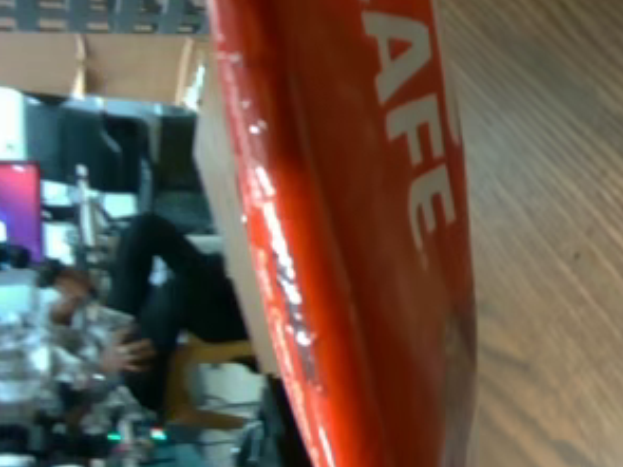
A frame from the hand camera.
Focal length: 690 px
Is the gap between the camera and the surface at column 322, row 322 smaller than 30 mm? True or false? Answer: False
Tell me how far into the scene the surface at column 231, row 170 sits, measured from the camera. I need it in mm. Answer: 667 mm
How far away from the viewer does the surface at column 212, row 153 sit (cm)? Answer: 74.3 cm
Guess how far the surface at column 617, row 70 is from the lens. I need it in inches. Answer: 7.7 in
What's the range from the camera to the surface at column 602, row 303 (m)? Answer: 0.199 m
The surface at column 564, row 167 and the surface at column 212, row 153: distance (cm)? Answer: 55.8 cm
